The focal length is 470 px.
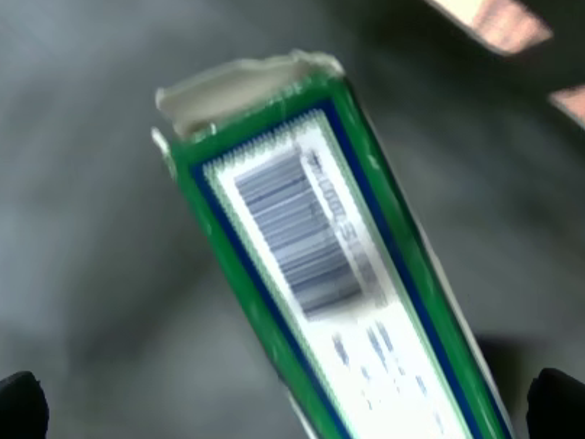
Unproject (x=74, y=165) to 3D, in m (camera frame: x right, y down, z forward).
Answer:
(-0.046, -0.011, 0.098)

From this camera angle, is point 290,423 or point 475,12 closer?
point 475,12

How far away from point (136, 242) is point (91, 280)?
14 mm

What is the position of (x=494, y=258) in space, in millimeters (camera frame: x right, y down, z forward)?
(42, 8, 98)

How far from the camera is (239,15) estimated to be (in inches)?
3.57

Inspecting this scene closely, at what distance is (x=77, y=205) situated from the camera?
0.328ft

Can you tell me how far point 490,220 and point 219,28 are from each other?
0.067 meters

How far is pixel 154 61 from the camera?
9.3 cm

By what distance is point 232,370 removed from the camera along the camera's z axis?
10.6 cm

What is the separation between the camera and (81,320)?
4.12 inches

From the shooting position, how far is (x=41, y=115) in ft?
0.316

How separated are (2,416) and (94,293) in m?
0.032

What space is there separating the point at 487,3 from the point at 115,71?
7.3 centimetres

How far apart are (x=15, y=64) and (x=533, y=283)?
116 millimetres

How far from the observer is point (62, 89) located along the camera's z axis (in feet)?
0.312

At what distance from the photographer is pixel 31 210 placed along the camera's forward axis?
0.100 metres

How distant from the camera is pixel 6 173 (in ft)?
0.325

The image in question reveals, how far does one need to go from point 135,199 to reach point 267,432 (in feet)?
0.203

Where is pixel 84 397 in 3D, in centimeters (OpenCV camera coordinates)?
(-4.9, 4.2, 10.8)
